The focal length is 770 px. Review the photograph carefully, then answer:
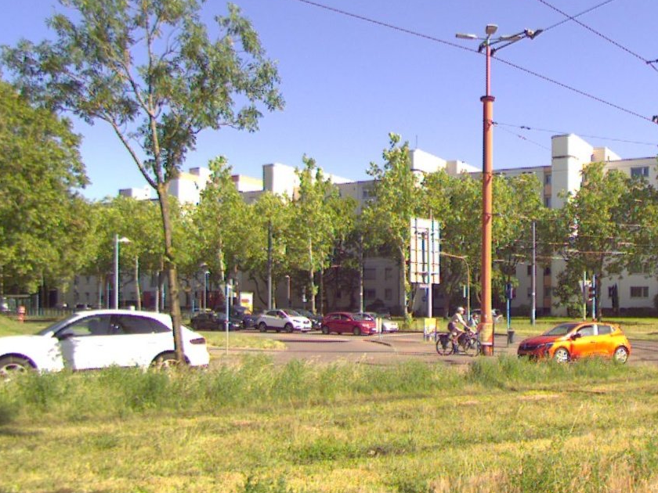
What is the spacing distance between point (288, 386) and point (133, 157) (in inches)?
217

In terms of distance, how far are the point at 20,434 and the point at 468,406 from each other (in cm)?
528

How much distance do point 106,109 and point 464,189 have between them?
173ft

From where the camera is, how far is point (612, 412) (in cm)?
949

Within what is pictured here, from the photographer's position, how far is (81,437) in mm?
7724

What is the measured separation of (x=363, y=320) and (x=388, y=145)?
13.9 meters

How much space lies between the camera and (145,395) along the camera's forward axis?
10632mm

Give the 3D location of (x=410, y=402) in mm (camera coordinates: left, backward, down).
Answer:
(-1099, -10168, 2005)

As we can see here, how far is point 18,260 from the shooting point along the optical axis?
3647 cm

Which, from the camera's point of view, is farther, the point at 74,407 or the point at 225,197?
the point at 225,197

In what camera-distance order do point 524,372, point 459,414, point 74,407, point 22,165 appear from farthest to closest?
point 22,165 > point 524,372 > point 74,407 > point 459,414

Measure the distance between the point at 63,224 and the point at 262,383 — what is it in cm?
3463

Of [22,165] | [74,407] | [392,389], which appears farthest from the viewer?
[22,165]

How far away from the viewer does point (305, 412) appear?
8941 millimetres

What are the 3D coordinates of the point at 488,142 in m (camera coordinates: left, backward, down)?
(-6.53, -31.19, -4.07)

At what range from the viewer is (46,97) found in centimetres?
1583

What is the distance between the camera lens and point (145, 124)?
14726mm

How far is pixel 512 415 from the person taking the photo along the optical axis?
932 centimetres

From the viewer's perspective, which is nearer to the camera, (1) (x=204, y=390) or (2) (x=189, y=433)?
(2) (x=189, y=433)

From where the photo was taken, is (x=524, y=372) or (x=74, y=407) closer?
(x=74, y=407)

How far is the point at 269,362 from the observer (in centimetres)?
1331

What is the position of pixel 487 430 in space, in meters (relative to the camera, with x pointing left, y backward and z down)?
(-1.72, -8.09, 1.92)

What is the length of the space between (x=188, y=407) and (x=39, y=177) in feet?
97.3
